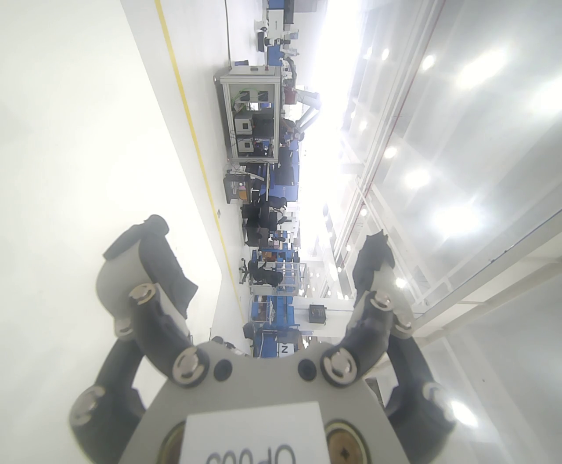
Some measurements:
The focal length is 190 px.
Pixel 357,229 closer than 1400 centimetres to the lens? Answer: Yes.
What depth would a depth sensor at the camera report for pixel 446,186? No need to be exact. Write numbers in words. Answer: Four hundred ninety-three centimetres.
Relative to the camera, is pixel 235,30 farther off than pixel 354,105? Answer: No.
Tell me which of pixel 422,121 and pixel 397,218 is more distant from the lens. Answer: Pixel 397,218.
